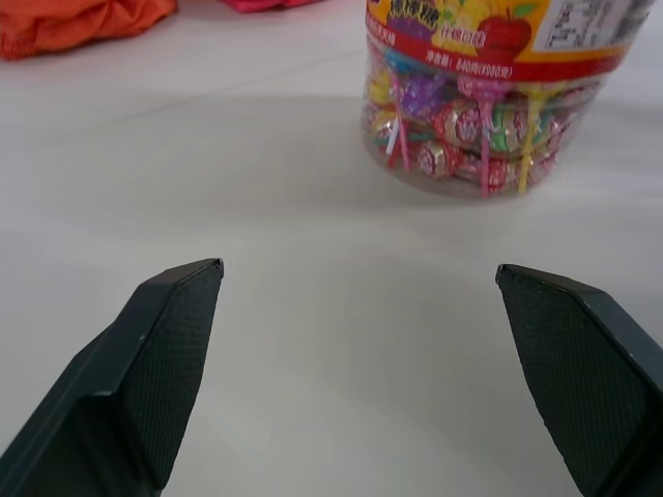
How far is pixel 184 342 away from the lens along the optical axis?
75 millimetres

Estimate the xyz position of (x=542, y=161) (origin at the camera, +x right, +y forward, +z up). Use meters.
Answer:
(0.115, 0.222, 0.049)

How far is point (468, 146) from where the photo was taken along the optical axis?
0.215 m

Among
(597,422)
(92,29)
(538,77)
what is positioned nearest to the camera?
(597,422)

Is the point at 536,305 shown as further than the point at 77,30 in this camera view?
No

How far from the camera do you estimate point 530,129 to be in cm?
20.3

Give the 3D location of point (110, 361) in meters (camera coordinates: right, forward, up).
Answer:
(-0.032, 0.059, -0.016)

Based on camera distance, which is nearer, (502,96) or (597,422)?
(597,422)

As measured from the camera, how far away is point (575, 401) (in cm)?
7.0

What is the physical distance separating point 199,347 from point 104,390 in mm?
29

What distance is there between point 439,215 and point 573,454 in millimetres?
167

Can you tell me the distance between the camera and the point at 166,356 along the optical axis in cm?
6.7

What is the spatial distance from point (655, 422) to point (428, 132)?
187mm

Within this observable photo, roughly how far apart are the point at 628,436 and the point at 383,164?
0.210 metres

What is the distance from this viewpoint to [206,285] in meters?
0.087

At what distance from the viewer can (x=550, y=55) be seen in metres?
0.171

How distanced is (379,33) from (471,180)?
0.301 feet

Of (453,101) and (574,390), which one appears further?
(453,101)

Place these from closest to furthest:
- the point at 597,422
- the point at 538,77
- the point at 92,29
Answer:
1. the point at 597,422
2. the point at 538,77
3. the point at 92,29

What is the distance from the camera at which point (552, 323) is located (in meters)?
0.078

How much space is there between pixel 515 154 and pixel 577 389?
0.170 meters

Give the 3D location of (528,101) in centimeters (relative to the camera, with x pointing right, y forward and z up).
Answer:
(9.3, 19.1, 7.0)

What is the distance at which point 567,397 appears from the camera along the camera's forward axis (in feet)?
0.238
